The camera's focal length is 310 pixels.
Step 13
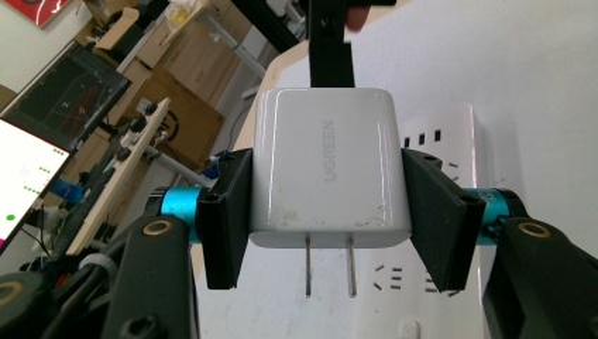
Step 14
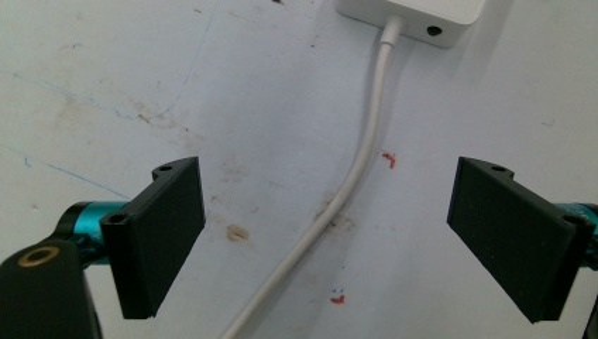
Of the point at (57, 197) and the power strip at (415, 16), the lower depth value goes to the power strip at (415, 16).
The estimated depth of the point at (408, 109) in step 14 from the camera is 20 cm.
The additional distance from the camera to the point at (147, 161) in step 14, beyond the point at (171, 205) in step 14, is 13 cm.
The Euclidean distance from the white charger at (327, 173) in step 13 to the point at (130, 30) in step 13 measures 335 cm.
